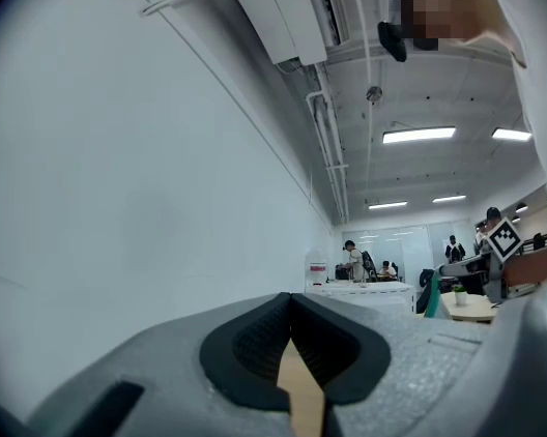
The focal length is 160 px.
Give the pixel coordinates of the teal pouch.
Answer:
(431, 298)

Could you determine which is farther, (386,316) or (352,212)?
(352,212)

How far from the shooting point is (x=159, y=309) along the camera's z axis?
43.6cm

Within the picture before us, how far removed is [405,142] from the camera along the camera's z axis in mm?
2516

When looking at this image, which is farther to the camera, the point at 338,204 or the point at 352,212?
the point at 352,212

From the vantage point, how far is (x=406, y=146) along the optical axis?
2.611 meters

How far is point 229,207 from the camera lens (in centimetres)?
82.7

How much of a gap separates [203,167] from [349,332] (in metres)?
0.783

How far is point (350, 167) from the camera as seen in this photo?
3.709 meters

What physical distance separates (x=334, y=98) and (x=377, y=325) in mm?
2942

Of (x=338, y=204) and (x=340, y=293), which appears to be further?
(x=338, y=204)

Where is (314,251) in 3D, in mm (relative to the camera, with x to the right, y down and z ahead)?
(517, 419, 1922)

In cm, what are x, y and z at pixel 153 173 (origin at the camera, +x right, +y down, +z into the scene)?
(-42.5, -15.6, 47.7)

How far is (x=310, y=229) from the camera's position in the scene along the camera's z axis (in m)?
2.333

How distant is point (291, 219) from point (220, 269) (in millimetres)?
1069

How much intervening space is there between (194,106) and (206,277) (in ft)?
2.619

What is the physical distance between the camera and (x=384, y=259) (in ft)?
13.839

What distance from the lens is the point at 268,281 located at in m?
1.104
